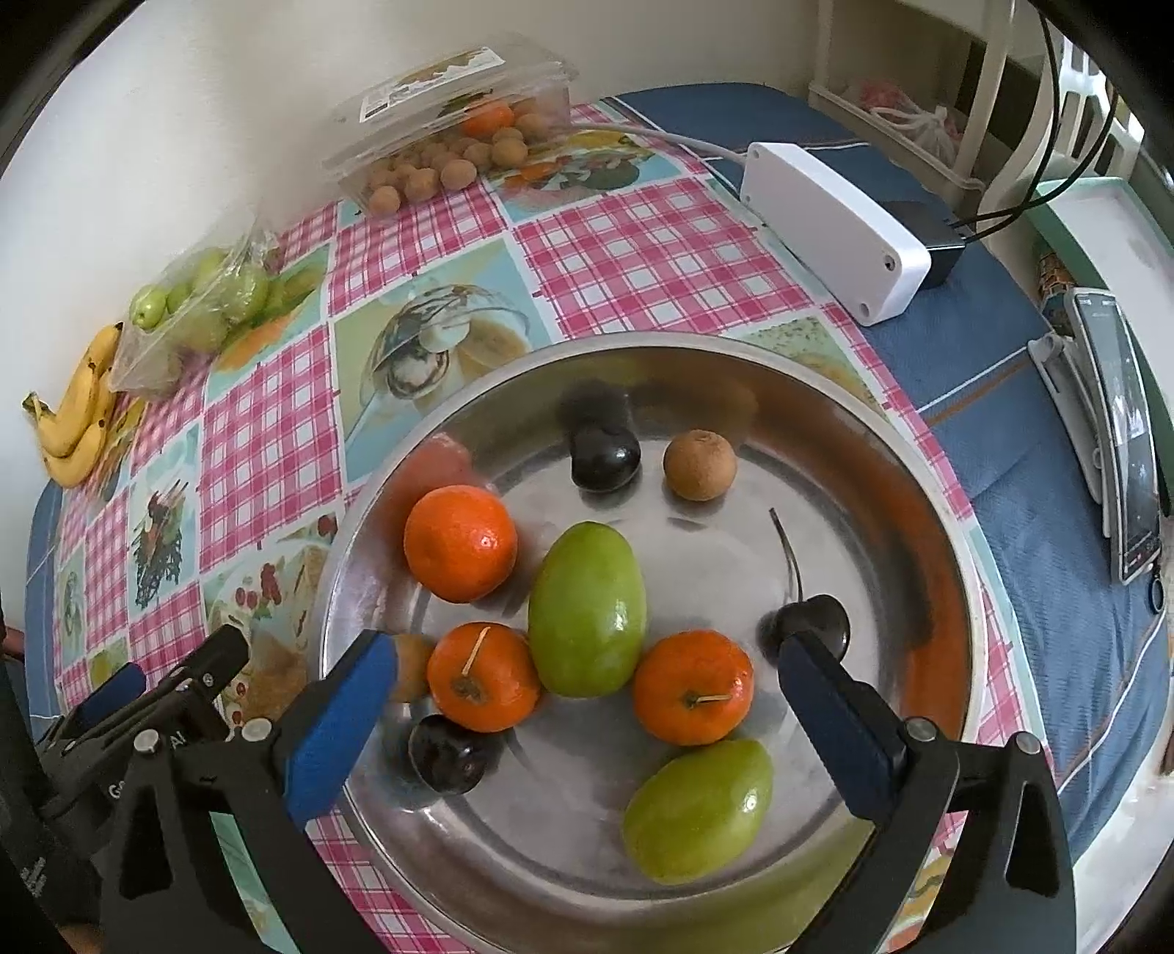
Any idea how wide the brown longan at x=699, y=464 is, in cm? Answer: About 2.6 centimeters
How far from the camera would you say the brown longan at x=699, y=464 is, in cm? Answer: About 14.5 centimeters
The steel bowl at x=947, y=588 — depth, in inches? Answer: About 4.4 inches
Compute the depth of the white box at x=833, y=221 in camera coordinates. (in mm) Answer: About 157 millimeters
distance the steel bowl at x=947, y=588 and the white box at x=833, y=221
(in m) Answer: About 0.168 meters
